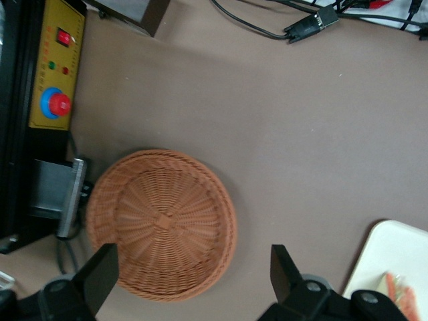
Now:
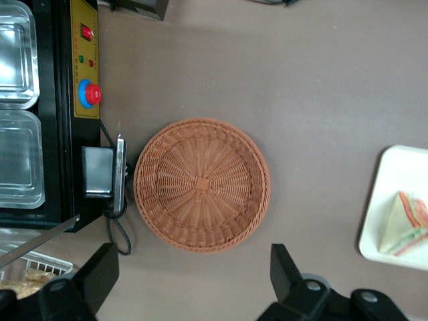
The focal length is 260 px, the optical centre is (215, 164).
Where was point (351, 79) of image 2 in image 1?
[350, 135]
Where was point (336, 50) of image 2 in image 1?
[337, 100]
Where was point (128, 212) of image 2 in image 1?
[81, 236]
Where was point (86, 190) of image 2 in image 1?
[33, 205]
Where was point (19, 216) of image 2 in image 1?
out of view
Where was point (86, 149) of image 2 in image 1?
[40, 162]
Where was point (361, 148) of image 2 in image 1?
[350, 215]
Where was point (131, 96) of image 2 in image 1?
[106, 112]
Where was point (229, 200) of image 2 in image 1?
[191, 245]
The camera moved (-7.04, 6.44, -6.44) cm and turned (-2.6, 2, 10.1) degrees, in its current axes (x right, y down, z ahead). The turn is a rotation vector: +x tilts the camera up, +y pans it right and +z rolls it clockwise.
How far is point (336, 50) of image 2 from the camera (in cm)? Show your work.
Same point in image 1: (337, 100)
Lens distortion: small
Corrected for the turn = (337, 100) rotated by (2.6, -2, -10.1) degrees = (314, 69)
Parallax in x = 314 - 336 = -22 px
Pixels from centre = 314 - 215 = 99 px
Depth = (focal length * move right - pixels from centre * move ahead) / parallax = (260 * (-7.04) - 99 * (-6.44)) / (-22) = (-1830.4 - (-637.56)) / (-22) = -1192.84 / (-22) = 54.2 cm
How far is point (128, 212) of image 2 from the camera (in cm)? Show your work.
Same point in image 1: (81, 236)
Lens distortion: small
Corrected for the turn = (81, 236) rotated by (2.6, -2, -10.1) degrees = (85, 248)
Parallax in x = 85 - 128 = -43 px
Pixels from centre = 85 - 215 = -130 px
Depth = (focal length * move right - pixels from centre * move ahead) / parallax = (260 * (-7.04) - (-130) * (-6.44)) / (-43) = (-1830.4 - 837.2) / (-43) = -2667.6 / (-43) = 62.0 cm
